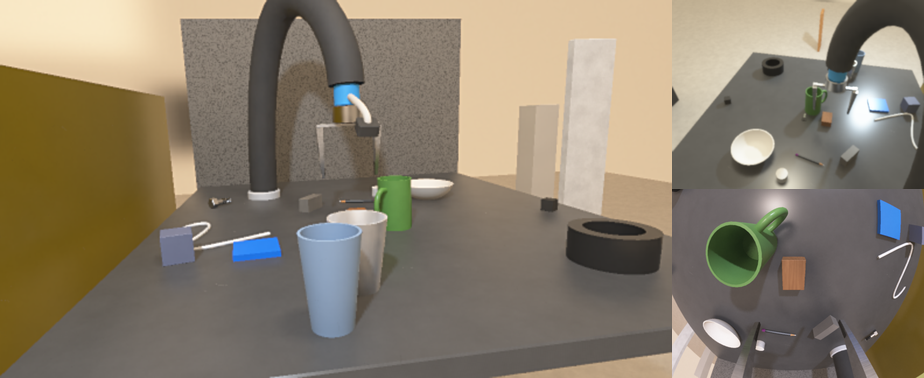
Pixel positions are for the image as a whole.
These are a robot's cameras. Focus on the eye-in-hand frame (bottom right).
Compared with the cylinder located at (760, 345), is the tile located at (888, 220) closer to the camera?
Yes
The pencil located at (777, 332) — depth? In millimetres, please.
About 272 millimetres
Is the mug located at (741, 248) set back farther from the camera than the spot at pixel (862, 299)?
No
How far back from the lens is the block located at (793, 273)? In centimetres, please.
About 17.3 centimetres
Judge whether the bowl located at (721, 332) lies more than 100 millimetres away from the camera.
Yes
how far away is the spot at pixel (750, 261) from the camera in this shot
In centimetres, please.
About 16.5 centimetres
